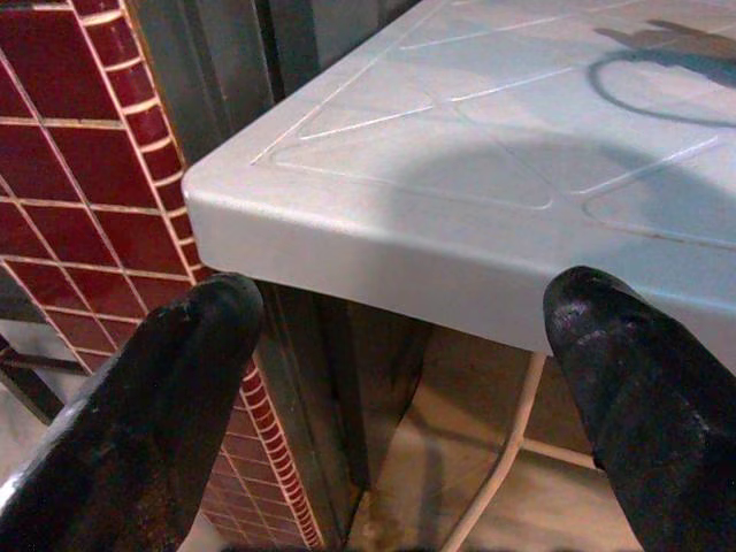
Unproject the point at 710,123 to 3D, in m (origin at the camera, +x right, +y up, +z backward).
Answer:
(0.173, 0.077, -0.248)

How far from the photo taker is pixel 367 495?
83.9 cm

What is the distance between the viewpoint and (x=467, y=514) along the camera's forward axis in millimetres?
748

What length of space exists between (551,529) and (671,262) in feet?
2.562

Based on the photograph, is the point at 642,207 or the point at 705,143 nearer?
the point at 642,207

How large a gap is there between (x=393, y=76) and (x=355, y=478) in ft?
2.211

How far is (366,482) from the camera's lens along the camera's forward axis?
2.632 feet

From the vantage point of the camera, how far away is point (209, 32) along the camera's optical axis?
246 mm

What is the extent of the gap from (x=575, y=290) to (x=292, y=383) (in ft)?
1.240

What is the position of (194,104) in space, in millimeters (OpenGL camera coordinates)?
(-95, 88, -246)

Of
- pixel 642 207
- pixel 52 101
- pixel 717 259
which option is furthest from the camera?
pixel 52 101

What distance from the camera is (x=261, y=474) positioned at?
48.6 centimetres

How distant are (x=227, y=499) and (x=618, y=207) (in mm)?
560

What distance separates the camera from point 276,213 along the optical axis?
7.71 inches

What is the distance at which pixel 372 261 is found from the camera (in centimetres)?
18.9

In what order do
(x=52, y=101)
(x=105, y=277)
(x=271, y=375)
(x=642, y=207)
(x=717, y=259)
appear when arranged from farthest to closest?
(x=271, y=375) → (x=105, y=277) → (x=52, y=101) → (x=642, y=207) → (x=717, y=259)

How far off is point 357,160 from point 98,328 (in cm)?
25.4

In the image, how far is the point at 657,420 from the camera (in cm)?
6.6

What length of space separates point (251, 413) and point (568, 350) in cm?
35.1

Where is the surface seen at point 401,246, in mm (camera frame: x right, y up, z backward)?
(10, 10, -180)

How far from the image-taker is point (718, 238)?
17.4 centimetres

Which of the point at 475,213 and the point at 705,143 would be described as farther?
the point at 705,143
